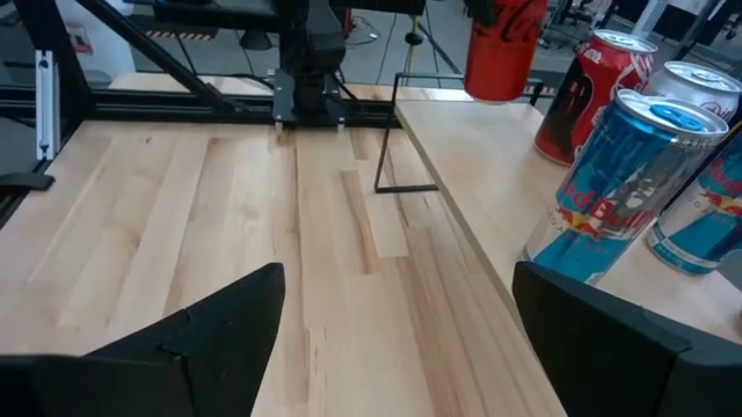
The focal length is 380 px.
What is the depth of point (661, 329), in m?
0.066
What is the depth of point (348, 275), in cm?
43.8
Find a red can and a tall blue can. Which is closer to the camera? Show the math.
Red can: pixel (503, 42), depth ~ 35.8 cm
Tall blue can: pixel (693, 235), depth ~ 28.5 cm
Depths: 28.5 < 35.8
Answer: tall blue can
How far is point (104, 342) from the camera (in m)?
0.343
